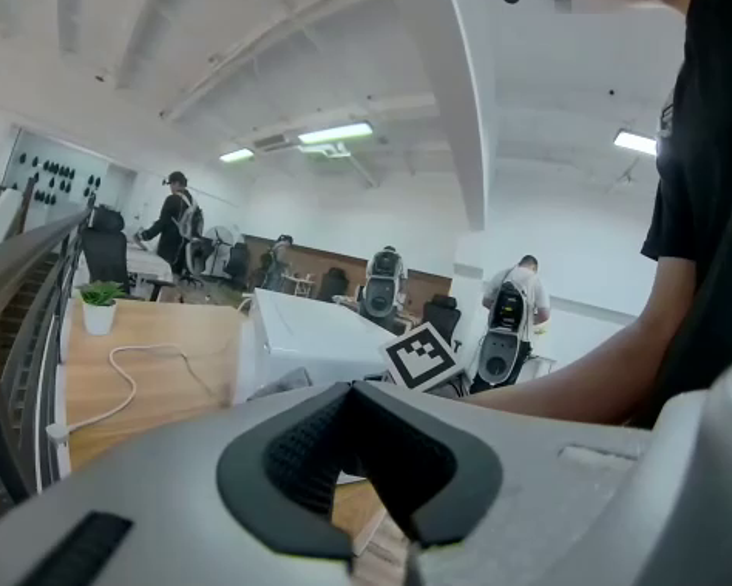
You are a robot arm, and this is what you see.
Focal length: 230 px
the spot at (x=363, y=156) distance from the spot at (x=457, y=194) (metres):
1.73
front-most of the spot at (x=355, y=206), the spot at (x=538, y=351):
spot at (x=538, y=351)
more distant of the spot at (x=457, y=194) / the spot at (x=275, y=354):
spot at (x=457, y=194)
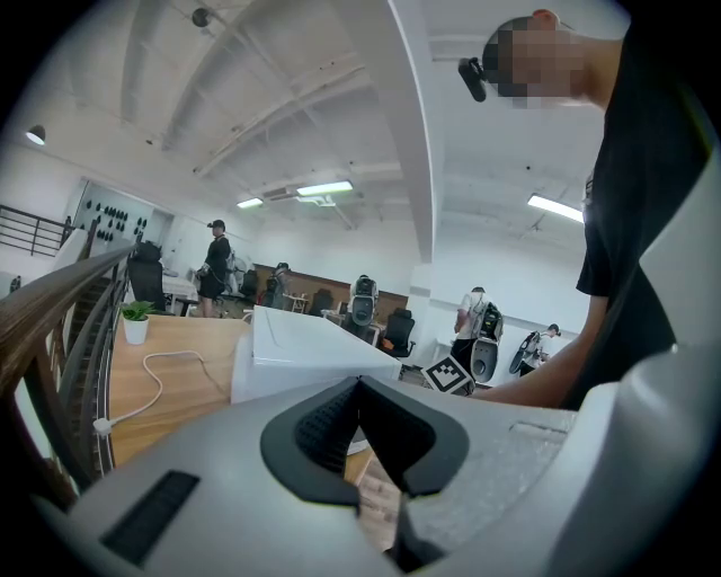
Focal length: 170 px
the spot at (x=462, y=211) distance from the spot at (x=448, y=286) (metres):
1.55
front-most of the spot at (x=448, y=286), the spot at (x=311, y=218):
spot at (x=448, y=286)
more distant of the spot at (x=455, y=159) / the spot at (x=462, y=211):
spot at (x=462, y=211)
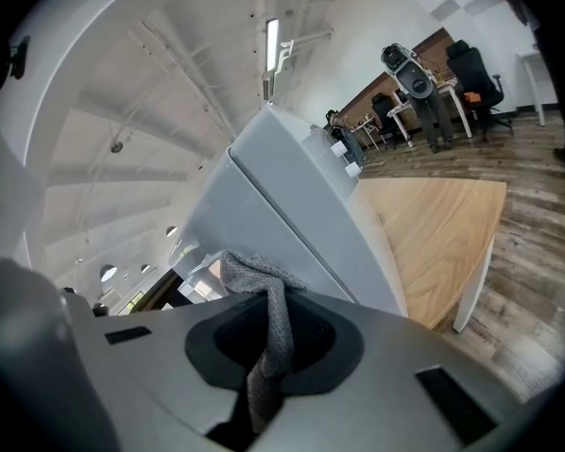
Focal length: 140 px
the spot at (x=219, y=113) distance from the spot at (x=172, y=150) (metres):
1.68
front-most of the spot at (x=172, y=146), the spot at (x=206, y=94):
spot at (x=206, y=94)
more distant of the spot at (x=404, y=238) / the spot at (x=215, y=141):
spot at (x=215, y=141)
